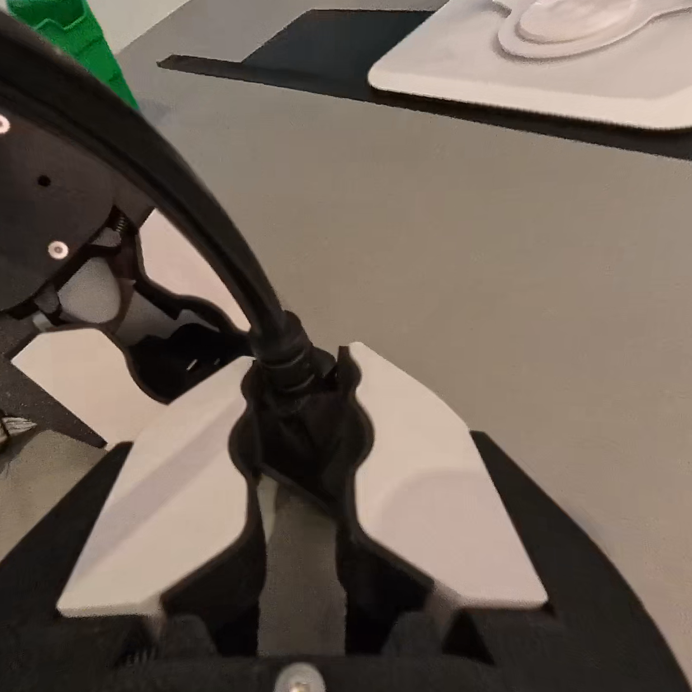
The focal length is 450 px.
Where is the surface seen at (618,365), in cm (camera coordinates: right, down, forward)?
(9.5, 0.8, 17.0)

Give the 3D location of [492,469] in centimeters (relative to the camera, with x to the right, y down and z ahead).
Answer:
(2.7, 2.4, 8.7)

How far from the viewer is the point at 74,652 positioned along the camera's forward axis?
0.170 feet

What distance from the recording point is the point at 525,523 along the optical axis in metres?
0.076

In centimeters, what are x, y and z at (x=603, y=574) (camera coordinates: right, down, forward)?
(3.8, 3.4, 6.8)

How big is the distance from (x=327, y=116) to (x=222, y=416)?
300 millimetres

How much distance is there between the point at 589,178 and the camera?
230mm

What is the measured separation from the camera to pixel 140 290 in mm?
169

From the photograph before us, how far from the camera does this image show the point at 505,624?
6.0cm

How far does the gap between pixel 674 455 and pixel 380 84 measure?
296 millimetres

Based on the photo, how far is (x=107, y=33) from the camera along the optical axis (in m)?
2.367

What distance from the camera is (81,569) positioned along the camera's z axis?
0.062m

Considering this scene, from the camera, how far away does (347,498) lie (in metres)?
0.078

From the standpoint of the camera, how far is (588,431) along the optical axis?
158 millimetres
